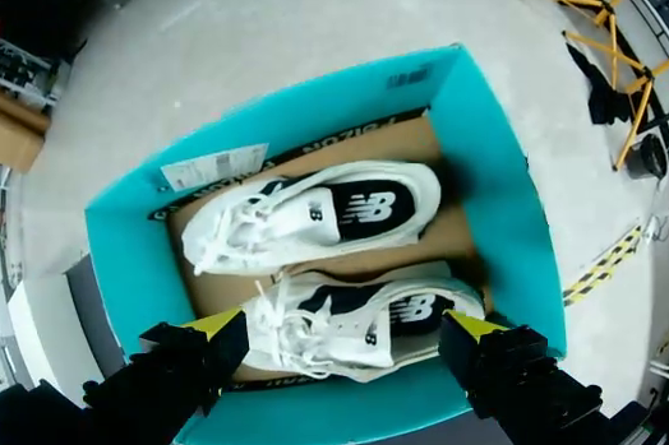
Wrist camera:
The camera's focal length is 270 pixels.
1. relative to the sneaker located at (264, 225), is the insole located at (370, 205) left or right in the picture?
right
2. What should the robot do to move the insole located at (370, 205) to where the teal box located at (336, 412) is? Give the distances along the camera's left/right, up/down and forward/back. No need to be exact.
1 inch left / 8 inches down / 2 inches back
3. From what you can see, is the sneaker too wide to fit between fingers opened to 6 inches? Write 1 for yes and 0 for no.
0
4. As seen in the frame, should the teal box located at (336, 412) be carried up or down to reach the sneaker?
up
